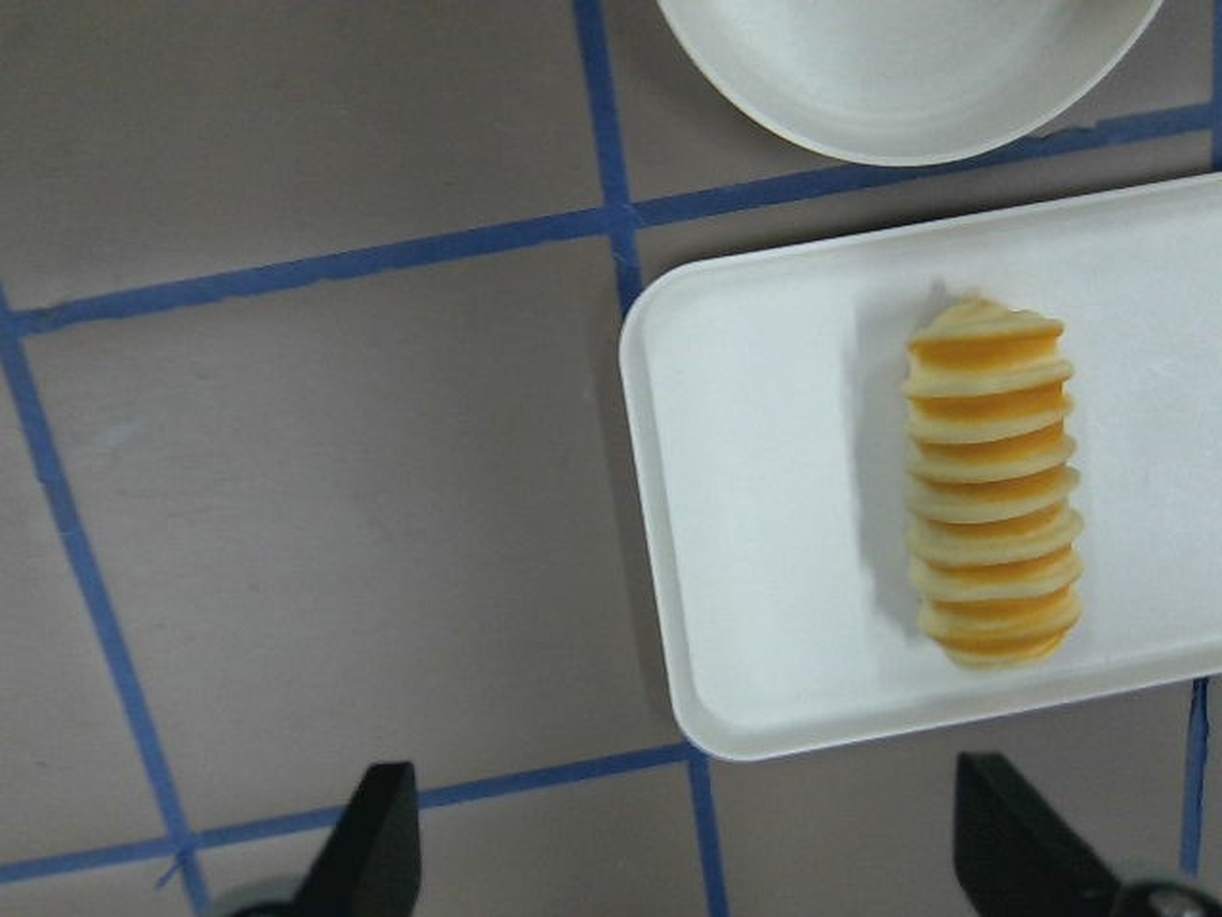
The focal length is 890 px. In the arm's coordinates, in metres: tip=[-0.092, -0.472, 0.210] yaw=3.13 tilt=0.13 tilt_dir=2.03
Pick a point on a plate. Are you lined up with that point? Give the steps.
Plate: at (760, 358)
Where the gripper would land: (612, 479)
Error right in the picture ~ 0.060 m
Error up in the picture ~ 0.050 m
Picture right, in the arm's axes = (cos(yaw), sin(yaw)) = (cos(3.13), sin(3.13)) = (-1.000, 0.012)
Picture up, in the arm's axes = (-sin(yaw), cos(yaw)) = (-0.012, -1.000)
Move = error right * picture right + error up * picture up = 0.060 * (-1.000, 0.012) + 0.050 * (-0.012, -1.000) = (-0.061, -0.049) m
Goal = tip + move = (-0.092, -0.472) + (-0.061, -0.049) = (-0.153, -0.521) m
Length of the move = sqrt((-0.061)**2 + (-0.049)**2) = 0.078 m
Lined up (within 0.02 m)? 0.078 >= 0.02, so no
